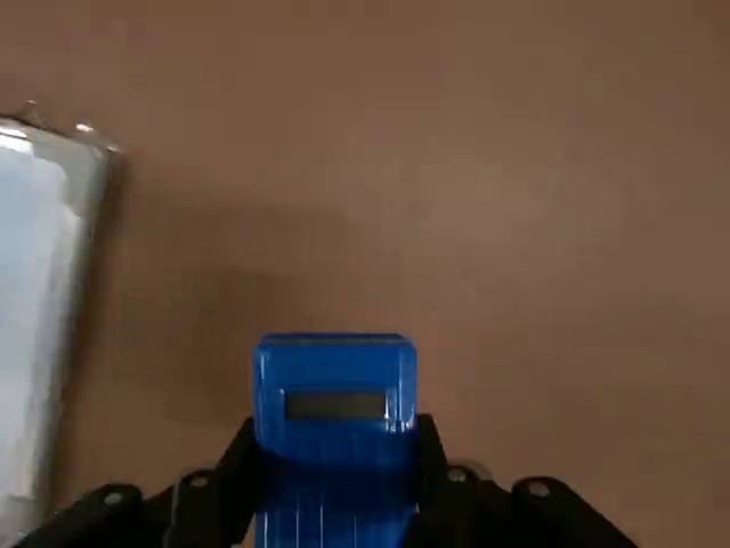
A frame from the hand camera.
- Let me check the distance from the blue eraser at column 333, row 395 to point column 89, row 123. Answer in centimetres.
- 26.9 cm
- So how far away from us is point column 346, row 469 in this picture, in centimetres?
- 12.9 cm
- How far is the blue eraser at column 333, row 395 from where the picture was taken, in centimetres?
- 12.8 cm
- Say the depth of point column 118, row 281. Answer in centimetres.
- 30.3 cm
- Check whether the distance from the camera to point column 82, row 55 exceeds 51 cm. (Y/N)
- N
